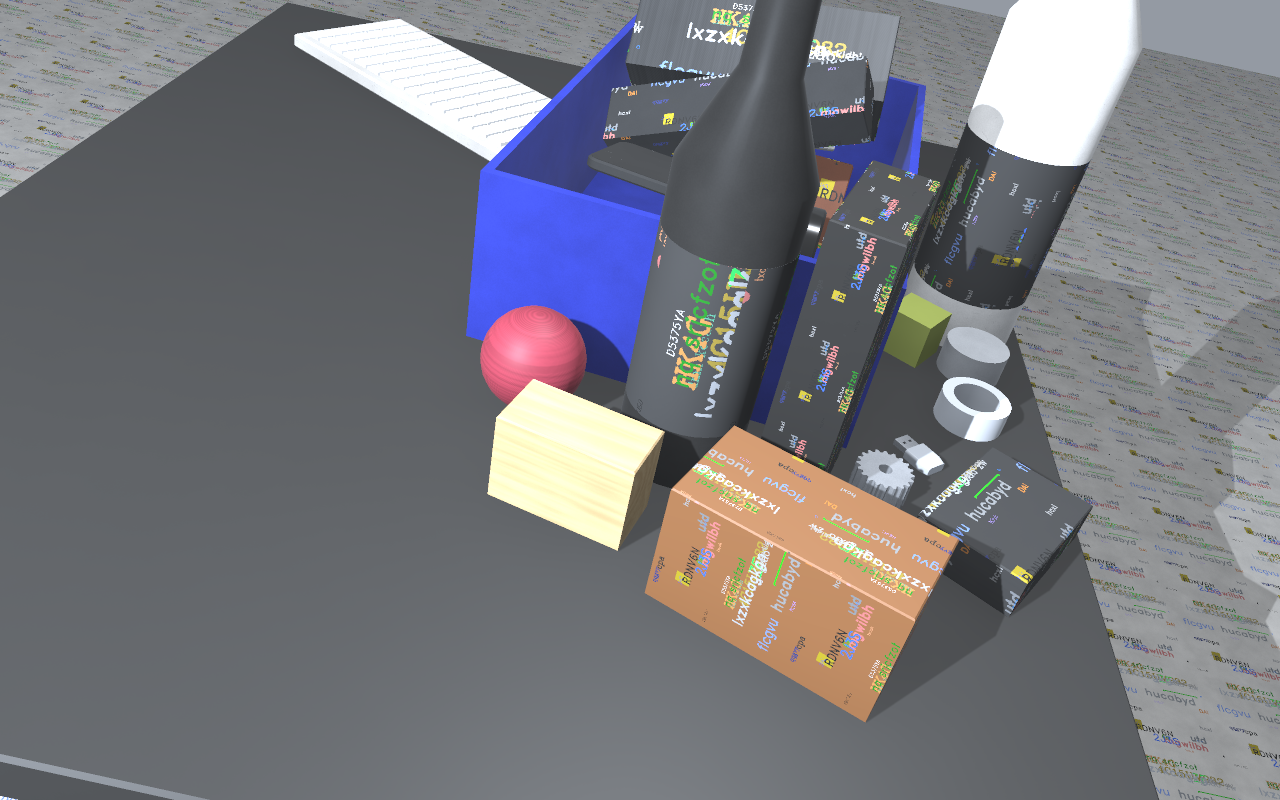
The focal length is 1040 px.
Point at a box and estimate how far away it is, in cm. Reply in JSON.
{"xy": [848, 311], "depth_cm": 51.0}
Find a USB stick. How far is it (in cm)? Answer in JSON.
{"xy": [919, 455], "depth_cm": 66.2}
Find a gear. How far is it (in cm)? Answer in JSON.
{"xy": [883, 477], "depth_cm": 61.9}
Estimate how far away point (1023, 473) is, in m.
0.631
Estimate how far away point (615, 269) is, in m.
0.637
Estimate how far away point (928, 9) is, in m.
4.695
